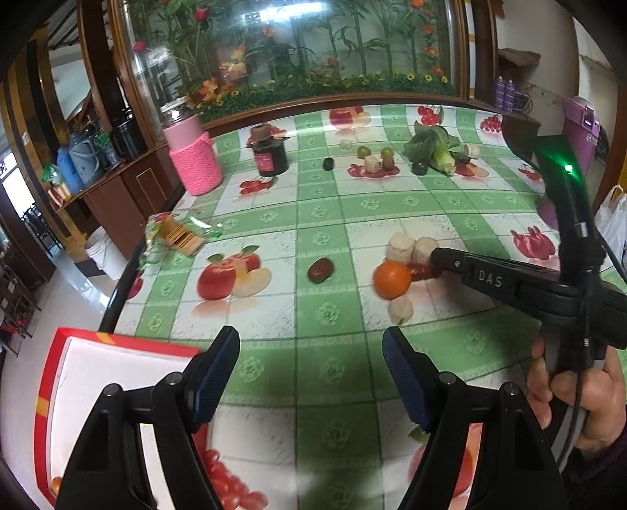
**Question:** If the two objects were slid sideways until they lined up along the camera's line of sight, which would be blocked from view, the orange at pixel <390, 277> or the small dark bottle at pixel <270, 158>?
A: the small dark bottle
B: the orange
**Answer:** A

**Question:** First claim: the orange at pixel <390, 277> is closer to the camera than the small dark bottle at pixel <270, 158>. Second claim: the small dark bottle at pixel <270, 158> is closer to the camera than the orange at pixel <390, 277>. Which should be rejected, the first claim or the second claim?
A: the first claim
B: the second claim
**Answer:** B

